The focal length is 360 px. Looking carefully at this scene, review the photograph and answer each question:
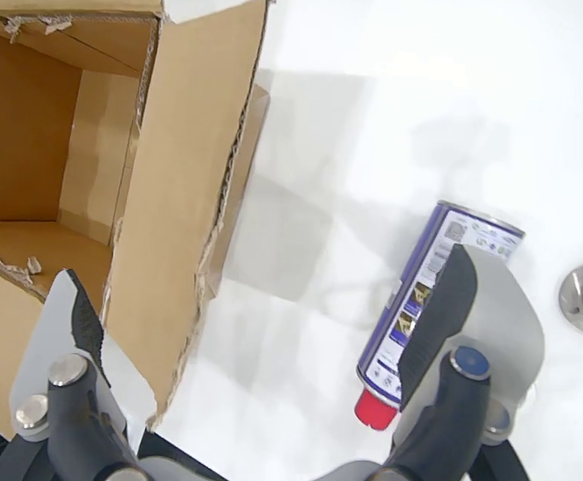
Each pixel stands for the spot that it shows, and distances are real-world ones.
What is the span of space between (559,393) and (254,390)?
0.28m

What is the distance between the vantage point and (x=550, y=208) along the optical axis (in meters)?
0.29

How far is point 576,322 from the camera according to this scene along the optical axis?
0.944ft

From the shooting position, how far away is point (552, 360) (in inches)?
11.67

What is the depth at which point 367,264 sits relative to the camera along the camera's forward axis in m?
0.35

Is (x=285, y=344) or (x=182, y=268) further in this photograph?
(x=285, y=344)

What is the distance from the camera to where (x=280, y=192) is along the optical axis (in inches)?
15.17

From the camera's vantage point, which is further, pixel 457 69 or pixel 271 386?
pixel 271 386

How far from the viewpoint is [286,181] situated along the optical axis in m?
0.38

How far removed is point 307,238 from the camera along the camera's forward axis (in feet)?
1.24

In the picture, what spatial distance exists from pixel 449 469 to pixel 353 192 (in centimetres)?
30.0

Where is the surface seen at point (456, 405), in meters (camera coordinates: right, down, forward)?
(0.033, 0.033, 0.076)

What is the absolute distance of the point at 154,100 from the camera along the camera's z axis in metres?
0.23

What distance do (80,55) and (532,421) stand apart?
572mm

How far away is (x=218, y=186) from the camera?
188 millimetres

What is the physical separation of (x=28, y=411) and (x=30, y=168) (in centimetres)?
49.4

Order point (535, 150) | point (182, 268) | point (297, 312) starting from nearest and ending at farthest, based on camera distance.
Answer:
point (182, 268), point (535, 150), point (297, 312)

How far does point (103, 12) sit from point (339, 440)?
428mm

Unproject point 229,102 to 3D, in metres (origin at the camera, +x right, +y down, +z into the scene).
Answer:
(-0.030, -0.068, 0.178)

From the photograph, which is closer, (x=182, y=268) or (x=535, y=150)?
(x=182, y=268)

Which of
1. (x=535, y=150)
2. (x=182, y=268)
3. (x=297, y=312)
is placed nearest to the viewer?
(x=182, y=268)

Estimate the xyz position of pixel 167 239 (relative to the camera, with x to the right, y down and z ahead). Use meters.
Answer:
(-0.075, 0.001, 0.222)

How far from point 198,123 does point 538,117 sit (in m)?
0.27
